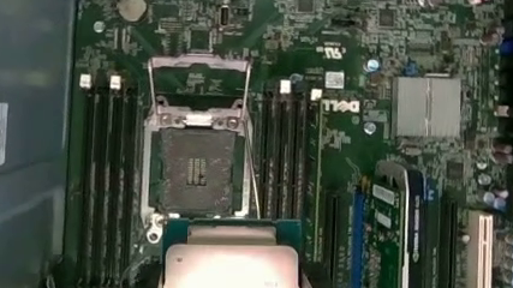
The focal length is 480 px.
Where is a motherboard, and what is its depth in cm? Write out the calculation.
Location: (330, 106)
Opposite edges: (71, 140), (508, 161)
Span in pixels = sqrt((508 - 71)**2 + (161 - 140)**2) = 438 px
Real span ~ 30.4 cm
Depth = focal length * real span / span in pixels = 480 * 30.4 / 438 = 33.3 cm
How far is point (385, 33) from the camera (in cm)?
33.8
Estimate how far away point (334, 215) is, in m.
0.327
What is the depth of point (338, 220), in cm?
33.2
